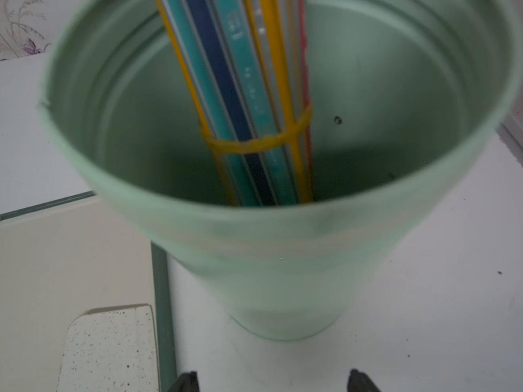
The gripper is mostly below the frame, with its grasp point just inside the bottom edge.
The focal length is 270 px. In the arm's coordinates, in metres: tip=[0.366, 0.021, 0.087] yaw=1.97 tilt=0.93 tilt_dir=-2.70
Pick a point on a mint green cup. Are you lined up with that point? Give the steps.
Mint green cup: at (415, 65)
Going straight down, the gripper lands at: (272, 384)
Error right in the picture ≈ 0.052 m
Error up in the picture ≈ 0.091 m
Picture right, in the arm's axes = (cos(yaw), sin(yaw)) = (cos(1.97), sin(1.97)) = (-0.389, 0.921)
Picture up, in the arm's axes = (-sin(yaw), cos(yaw)) = (-0.921, -0.389)
Move = error right × picture right + error up × picture up = 0.052 × (-0.389, 0.921) + 0.091 × (-0.921, -0.389) = (-0.104, 0.012) m
New position = tip + move = (0.366, 0.021) + (-0.104, 0.012) = (0.262, 0.033) m
Length of the move = √((-0.104)² + 0.012²) = 0.105 m
Lined up (within 0.02 m)? 0.105 ≥ 0.02, so no
